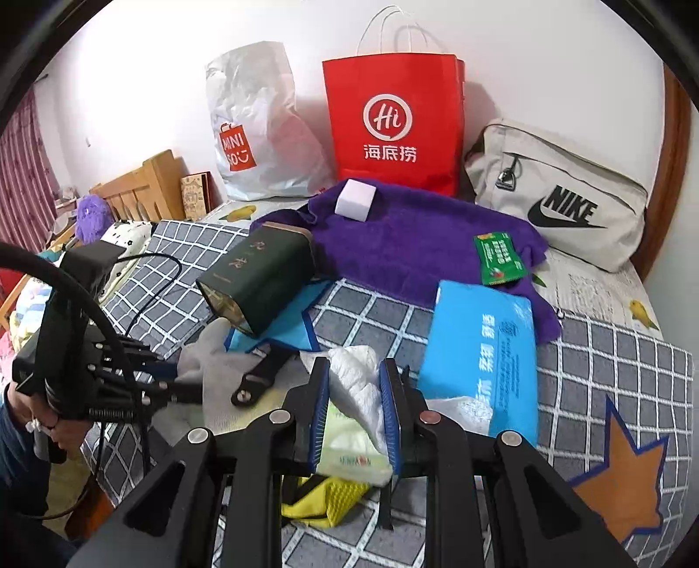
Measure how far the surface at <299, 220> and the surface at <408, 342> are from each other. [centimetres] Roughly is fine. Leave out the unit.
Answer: 24
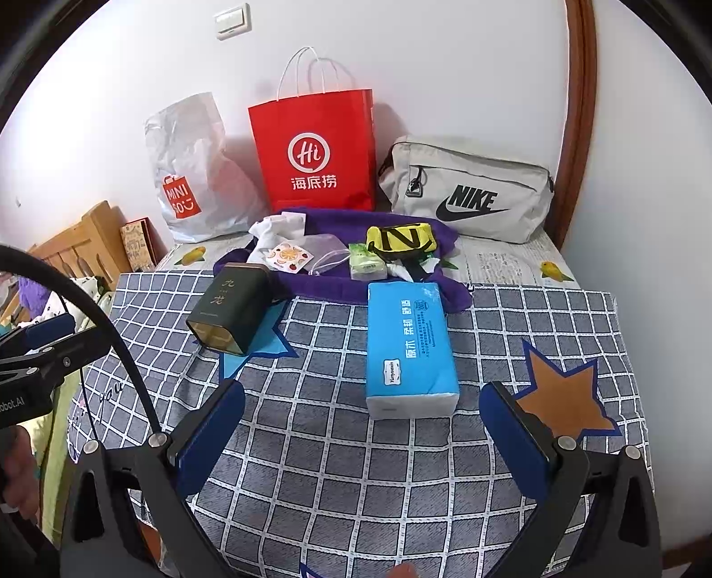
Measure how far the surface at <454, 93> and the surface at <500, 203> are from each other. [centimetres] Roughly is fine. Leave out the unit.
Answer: 28
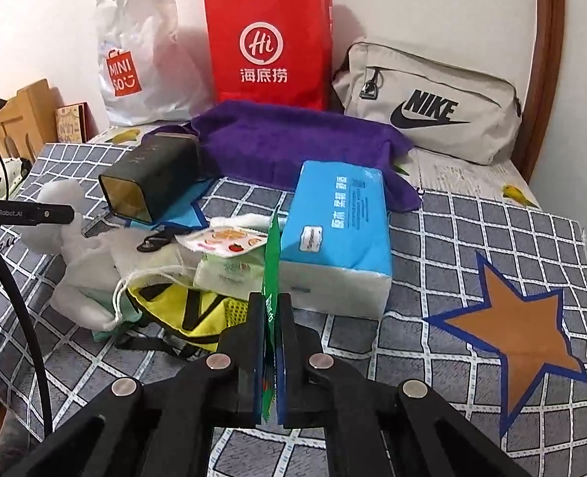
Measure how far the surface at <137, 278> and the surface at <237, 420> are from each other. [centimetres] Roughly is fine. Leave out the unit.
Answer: 17
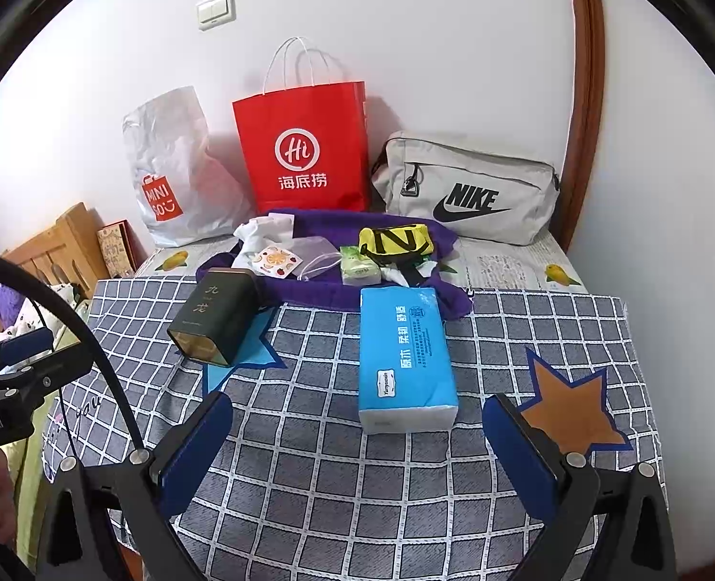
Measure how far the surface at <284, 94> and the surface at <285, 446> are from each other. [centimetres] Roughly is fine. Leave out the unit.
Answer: 53
